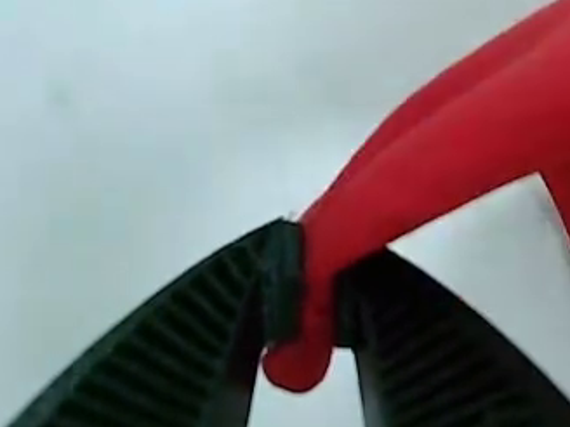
So how far away from us is the point at column 98, row 221 in this picture? Round it. Don't use digits.
thirty-nine centimetres
Which lies at a shorter distance from the camera: the point at column 485, row 287 or the point at column 106, row 301?
the point at column 485, row 287
distance camera the point at column 449, row 7
Round it. Don't use digits.
thirty-one centimetres
What's the range from the camera to the point at column 2, row 49? Round it. Don't use digits.
forty-one centimetres
What's the distance to the point at column 98, row 148 from the camera position? Round it. Don't use digits.
thirty-nine centimetres
Looking at this photo, what's the depth of the point at column 563, row 297? Round it. Don't use digits.
twenty-nine centimetres
